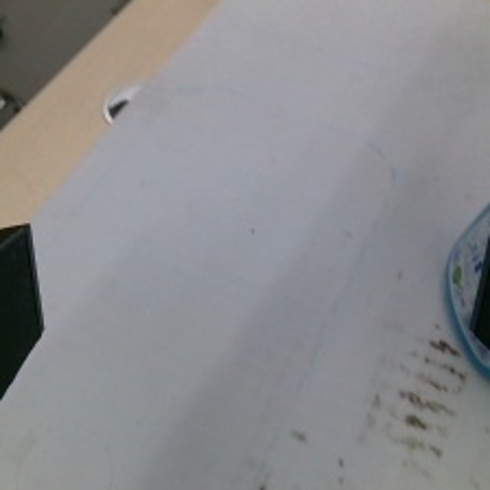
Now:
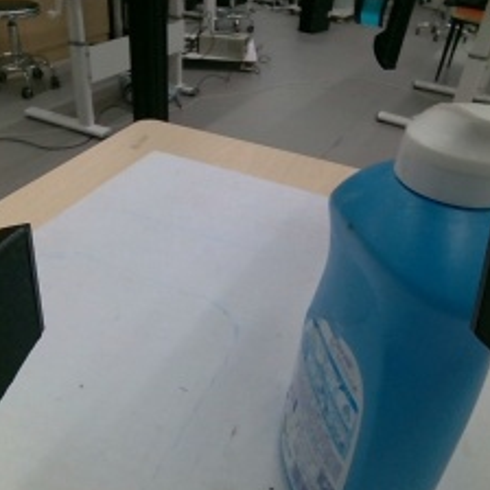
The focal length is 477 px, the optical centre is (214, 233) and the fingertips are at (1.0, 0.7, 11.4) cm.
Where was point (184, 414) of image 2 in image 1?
[351, 258]
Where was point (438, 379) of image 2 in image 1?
out of view
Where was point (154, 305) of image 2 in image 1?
[305, 145]
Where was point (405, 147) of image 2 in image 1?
out of view
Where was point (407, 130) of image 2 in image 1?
out of view
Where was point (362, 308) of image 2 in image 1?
out of view
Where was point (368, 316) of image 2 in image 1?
out of view
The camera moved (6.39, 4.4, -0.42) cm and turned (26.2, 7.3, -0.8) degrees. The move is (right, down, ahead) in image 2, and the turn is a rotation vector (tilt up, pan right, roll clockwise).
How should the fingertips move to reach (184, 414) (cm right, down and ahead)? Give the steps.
Same point in image 1: (351, 258)
Lens distortion: small
With the camera's turn undone = (351, 258) rotated by (-26.2, -7.3, 0.8) degrees = (299, 497)
Disparity in x = 299 - 184 = 115 px
Pixels from centre = 299 - 214 = 85 px
Depth = (focal length * move right - pixels from centre * move ahead) / disparity = (477 * 6.39 - 85 * (-0.42)) / 115 = (3048.03 - (-35.7)) / 115 = 3083.73 / 115 = 26.8 cm
Right of the camera = (x - centre x) * depth / focal length = (184 - 214) * 26.8 / 477 = -1.7 cm
Down from the camera = (y - centre y) * depth / focal length = (414 - 233) * 26.8 / 477 = 10.2 cm
From the fingertips = (right, down, depth) - fingertips = (-1.7, 10.2, 26.8) - (1.0, 0.7, 11.4) = (-2.7, 9.5, 15.4) cm
Between the fingers? no
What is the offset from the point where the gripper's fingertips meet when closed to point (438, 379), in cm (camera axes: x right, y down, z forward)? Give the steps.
Same point in image 1: out of view, so can't triangulate
Depth by eye ~ 14.2 cm
Right of the camera = (x - centre x) * depth / focal length = (438 - 214) * 14.2 / 477 = 6.7 cm
Down from the camera = (y - centre y) * depth / focal length = (379 - 233) * 14.2 / 477 = 4.3 cm
From the fingertips = (right, down, depth) - fingertips = (6.7, 4.3, 14.2) - (1.0, 0.7, 11.4) = (5.7, 3.6, 2.8) cm
Between the fingers? no
